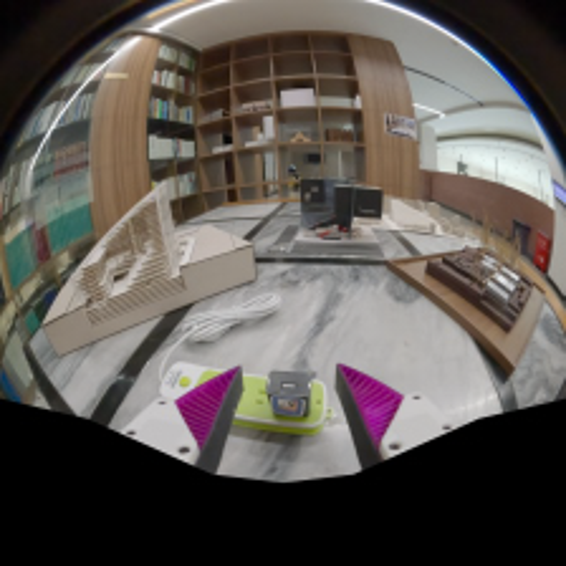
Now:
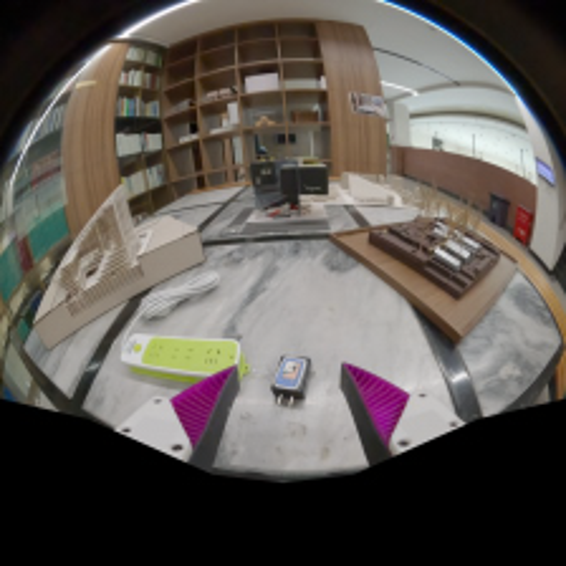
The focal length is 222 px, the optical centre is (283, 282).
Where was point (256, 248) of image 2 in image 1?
[312, 271]
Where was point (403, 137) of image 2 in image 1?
[430, 161]
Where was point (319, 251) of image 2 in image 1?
[380, 279]
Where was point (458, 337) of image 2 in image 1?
[512, 369]
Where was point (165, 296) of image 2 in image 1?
[217, 319]
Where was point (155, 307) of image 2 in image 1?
[204, 329]
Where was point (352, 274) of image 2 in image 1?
[417, 305]
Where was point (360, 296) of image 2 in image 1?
[429, 330]
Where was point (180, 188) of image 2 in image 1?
[211, 199]
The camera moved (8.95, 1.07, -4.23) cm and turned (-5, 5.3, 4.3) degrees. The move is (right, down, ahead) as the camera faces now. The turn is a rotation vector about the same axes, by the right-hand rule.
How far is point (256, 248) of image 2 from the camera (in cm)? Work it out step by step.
Match in image 1: (312, 271)
Lens distortion: small
Corrected for the turn = (312, 271) rotated by (5, -5.3, -4.3) degrees = (290, 250)
Shift in x = 290 - 256 = 34 px
Pixels from centre = 290 - 283 = 7 px
Depth = (focal length × move right - pixels from centre × move ahead) / shift = (222 × 8.95 - 7 × (-4.23)) / 34 = (1986.9 - (-29.61)) / 34 = 2016.51 / 34 = 59.3 cm
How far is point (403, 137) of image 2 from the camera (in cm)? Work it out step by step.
Match in image 1: (430, 161)
Lens distortion: too large to triangulate
Estimated depth ≈ 503.3 cm
